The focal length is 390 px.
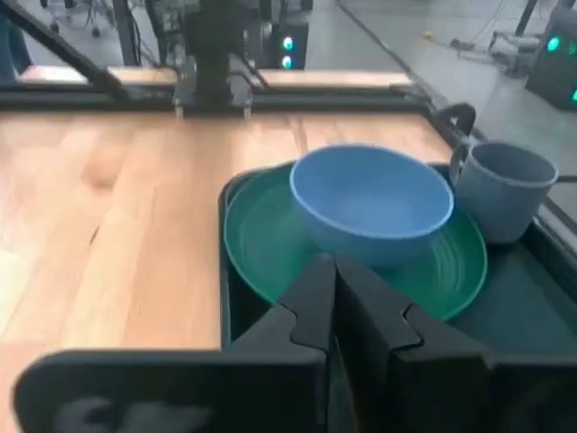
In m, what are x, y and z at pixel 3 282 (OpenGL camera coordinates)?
(-0.253, -0.058, -0.347)

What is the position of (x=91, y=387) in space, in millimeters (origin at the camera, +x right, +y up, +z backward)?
(-18, -16, -36)

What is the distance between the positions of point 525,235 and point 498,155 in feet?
0.308

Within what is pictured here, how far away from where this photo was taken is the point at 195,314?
13.24 inches

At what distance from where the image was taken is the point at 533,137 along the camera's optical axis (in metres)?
2.641

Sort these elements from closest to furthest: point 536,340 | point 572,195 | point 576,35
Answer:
point 536,340 < point 572,195 < point 576,35

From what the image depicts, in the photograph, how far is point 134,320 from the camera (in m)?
0.327

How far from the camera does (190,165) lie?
0.512 metres

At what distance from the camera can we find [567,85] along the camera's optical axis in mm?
2994

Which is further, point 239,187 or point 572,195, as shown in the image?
point 572,195

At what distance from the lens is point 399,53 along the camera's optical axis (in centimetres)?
377.2

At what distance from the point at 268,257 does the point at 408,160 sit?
6.93 inches

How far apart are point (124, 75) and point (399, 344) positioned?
767 mm

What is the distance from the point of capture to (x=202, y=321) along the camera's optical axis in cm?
33.0

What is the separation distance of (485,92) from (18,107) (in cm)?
346.1

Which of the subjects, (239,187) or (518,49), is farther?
(518,49)

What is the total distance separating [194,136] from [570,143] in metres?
2.922

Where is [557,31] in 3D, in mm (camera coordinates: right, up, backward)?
(2184, 1499, -3077)

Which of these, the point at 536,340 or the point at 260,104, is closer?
the point at 536,340

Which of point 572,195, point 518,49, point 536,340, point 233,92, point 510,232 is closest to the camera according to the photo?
point 536,340

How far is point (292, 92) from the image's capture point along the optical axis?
0.681m

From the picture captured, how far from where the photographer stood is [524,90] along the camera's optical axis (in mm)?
3321

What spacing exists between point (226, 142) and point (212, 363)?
1.805 feet
